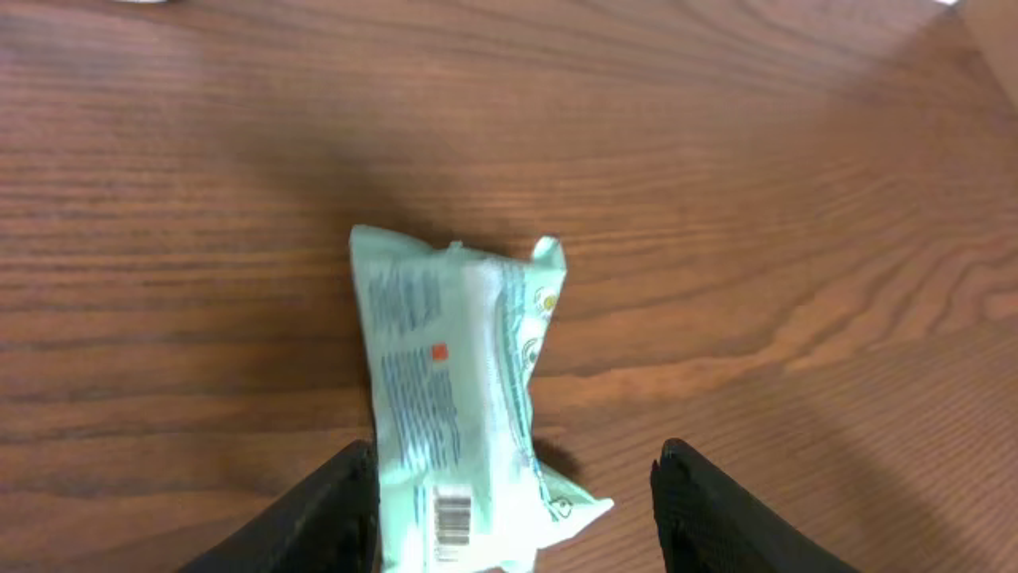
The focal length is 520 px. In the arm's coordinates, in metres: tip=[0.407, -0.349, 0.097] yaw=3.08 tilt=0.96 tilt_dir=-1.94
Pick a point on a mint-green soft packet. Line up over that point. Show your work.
Mint-green soft packet: pixel (454, 303)
Spot straight below the gripper: (407, 493)
Offset right in the image ≈ 0.005 m
Offset up in the image ≈ 0.057 m
Image right, in the arm's axes = (cos(yaw), sin(yaw)) = (cos(3.08), sin(3.08)) = (-0.998, 0.062)
Image up, in the arm's axes = (-sin(yaw), cos(yaw)) = (-0.062, -0.998)
Move = offset right × image right + offset up × image up = 0.005 × (-0.998, 0.062) + 0.057 × (-0.062, -0.998) = (-0.009, -0.057) m
Goal = tip + move = (0.407, -0.349) + (-0.009, -0.057) = (0.398, -0.406) m
Distance to move = √((-0.009)² + (-0.057)²) = 0.058 m
Lined up already (within 0.02 m)? 0.058 ≥ 0.02, so no
